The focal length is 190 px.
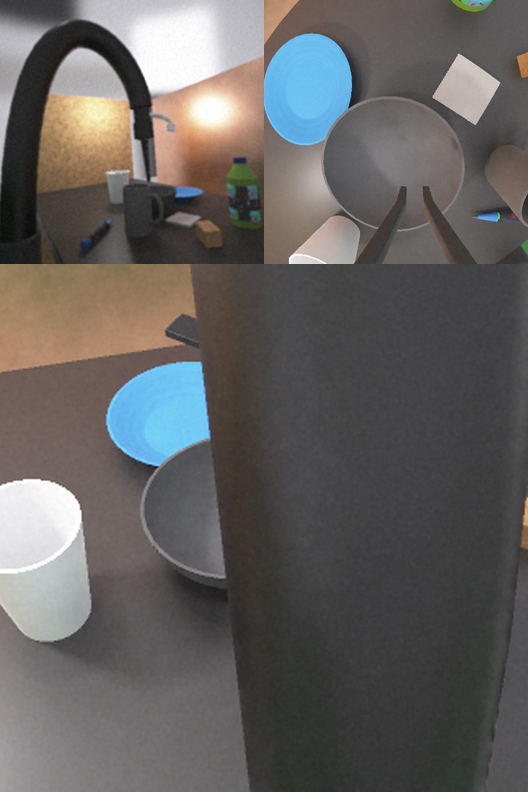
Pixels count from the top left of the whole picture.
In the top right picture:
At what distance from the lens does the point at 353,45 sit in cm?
22.5

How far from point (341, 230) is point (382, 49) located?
256 mm

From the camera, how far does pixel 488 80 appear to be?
20.8 cm

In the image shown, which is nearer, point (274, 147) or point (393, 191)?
point (393, 191)

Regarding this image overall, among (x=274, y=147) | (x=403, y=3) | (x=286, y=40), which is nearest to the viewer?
(x=403, y=3)

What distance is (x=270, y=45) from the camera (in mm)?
237

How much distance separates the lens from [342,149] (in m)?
0.221

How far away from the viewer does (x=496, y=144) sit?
0.227 m

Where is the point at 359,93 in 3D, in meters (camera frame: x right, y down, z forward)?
(-0.048, -0.050, 0.235)

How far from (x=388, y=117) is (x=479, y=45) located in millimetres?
152

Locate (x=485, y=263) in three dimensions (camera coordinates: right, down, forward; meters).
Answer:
(0.168, 0.258, 0.265)

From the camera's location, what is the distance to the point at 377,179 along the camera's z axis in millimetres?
247

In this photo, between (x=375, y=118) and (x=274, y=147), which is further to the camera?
(x=274, y=147)

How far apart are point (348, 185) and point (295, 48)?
202mm

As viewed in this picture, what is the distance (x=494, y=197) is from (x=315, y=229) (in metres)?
0.311

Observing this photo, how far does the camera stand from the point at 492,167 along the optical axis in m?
0.211

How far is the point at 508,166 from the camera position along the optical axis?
17.8 cm
